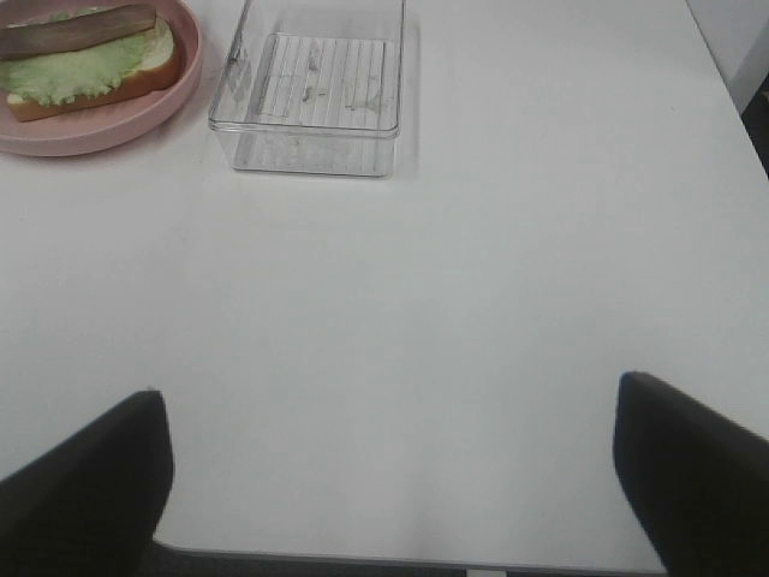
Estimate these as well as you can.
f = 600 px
Is the bread slice @ [159, 71] to the gripper's left or to its right? Reply in plain English. Measured against the claw, the bread slice @ [159, 71] lies left.
What distance is the bread slice @ [159, 71] from the camera at? In inches, please. Reply in plain English. The distance from the camera to the bread slice @ [159, 71] is 19.1 inches.
